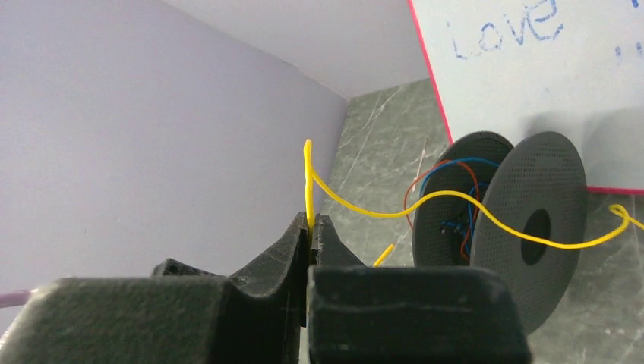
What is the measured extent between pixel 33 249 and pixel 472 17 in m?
0.73

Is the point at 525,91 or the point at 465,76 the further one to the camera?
the point at 465,76

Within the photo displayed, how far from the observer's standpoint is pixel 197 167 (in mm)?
674

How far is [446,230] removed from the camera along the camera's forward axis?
32.7 cm

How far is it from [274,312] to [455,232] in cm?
31.6

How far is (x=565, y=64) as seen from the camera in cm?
31.5

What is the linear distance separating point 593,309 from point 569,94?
223 mm

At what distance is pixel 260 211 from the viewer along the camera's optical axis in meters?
0.75

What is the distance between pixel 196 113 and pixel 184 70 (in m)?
0.09

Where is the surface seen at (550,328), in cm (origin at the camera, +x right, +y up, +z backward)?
(24.9, -16.6, -36.4)

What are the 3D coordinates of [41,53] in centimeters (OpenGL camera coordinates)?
(-46.7, 20.7, -53.1)

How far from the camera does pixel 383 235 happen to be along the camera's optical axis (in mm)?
617

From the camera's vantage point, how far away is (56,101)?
21.49 inches

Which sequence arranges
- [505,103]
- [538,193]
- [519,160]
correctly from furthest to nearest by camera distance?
[505,103], [538,193], [519,160]

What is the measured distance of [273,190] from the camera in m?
0.77

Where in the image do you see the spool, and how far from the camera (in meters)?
(524,227), 0.296 meters

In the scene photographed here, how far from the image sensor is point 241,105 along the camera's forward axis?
720 mm

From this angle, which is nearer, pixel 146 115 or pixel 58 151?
pixel 58 151
